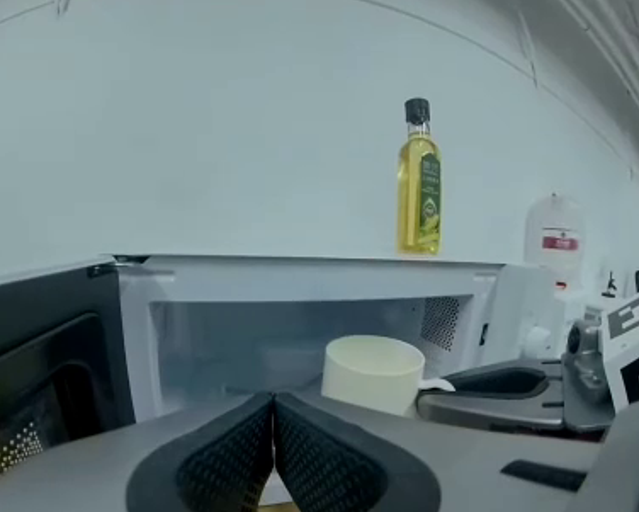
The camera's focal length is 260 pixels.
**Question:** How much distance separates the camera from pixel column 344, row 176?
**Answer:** Looks like 65.1 cm.

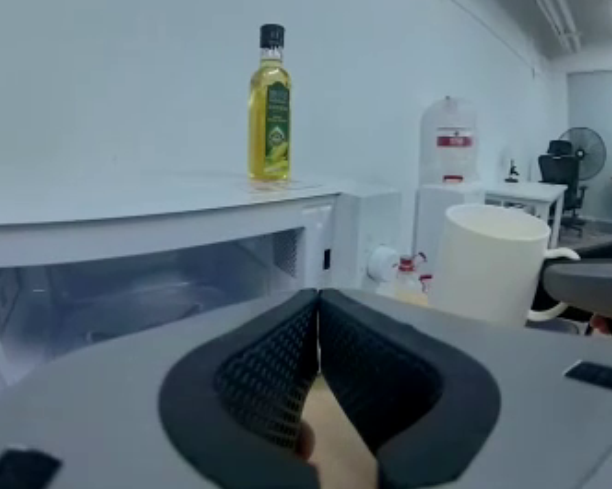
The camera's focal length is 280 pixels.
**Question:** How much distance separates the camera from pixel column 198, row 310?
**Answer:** Looks like 42.1 cm.

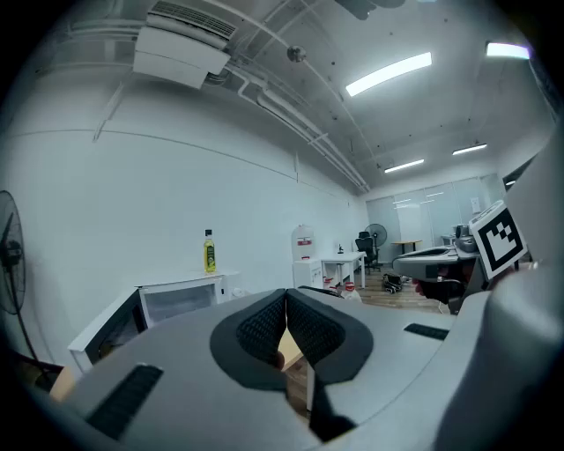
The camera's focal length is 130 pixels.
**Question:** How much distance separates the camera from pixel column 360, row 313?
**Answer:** Looks like 6.2 cm.

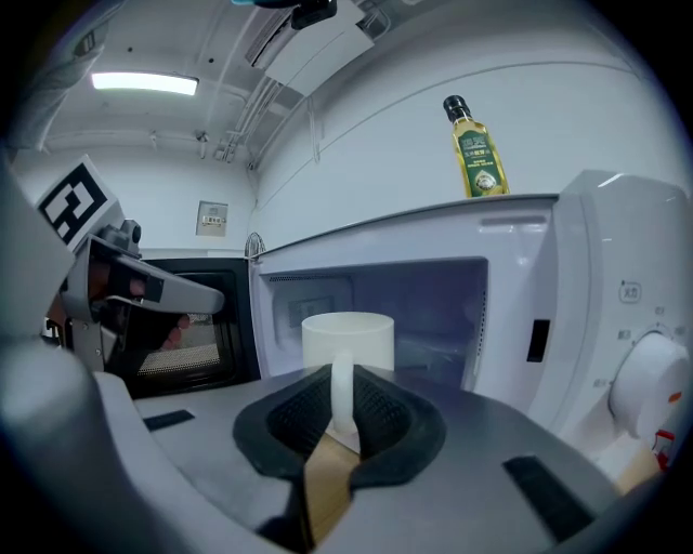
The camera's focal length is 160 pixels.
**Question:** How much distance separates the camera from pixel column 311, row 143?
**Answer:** Looks like 130.2 cm.

